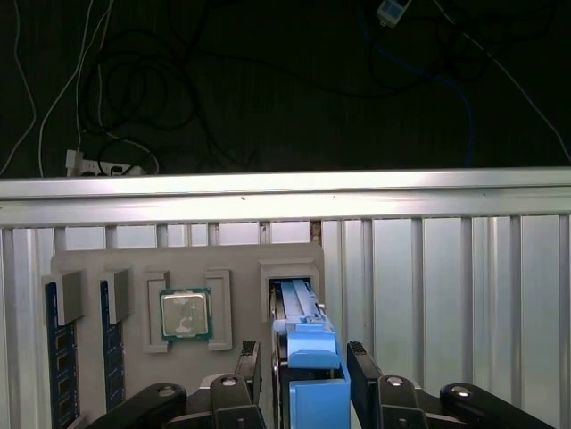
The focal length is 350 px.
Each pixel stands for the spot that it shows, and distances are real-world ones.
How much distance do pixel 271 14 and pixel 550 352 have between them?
1.14 metres

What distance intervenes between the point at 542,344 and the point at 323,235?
19.9 centimetres

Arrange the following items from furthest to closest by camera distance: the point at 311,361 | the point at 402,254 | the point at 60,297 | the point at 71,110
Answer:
the point at 71,110, the point at 402,254, the point at 60,297, the point at 311,361

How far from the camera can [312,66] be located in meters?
1.11

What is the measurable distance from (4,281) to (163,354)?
0.14m

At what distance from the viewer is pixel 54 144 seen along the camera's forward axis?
1.11m

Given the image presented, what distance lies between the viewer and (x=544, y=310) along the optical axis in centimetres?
28.1

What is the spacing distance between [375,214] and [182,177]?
0.502 ft

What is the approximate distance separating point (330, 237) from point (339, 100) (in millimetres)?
933

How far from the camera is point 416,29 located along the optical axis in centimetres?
111.2

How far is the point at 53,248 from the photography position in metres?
0.27

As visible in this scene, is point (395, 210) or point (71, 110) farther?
point (71, 110)

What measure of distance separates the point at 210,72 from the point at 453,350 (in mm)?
1063

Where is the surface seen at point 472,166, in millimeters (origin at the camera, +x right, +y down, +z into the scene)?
(605, -170, 1135)

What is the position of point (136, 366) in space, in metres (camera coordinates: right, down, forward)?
(-0.114, 0.113, 0.268)

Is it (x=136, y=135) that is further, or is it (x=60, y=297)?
(x=136, y=135)

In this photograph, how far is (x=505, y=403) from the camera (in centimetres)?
9.9

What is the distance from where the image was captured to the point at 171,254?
10.48 inches

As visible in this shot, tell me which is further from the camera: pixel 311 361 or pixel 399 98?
pixel 399 98

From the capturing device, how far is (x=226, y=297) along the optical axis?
0.849 ft

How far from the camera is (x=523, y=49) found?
1.12 metres

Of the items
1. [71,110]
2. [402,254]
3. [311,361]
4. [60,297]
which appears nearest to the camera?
[311,361]

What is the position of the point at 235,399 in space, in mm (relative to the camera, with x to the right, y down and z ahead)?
(-14, 50, 98)
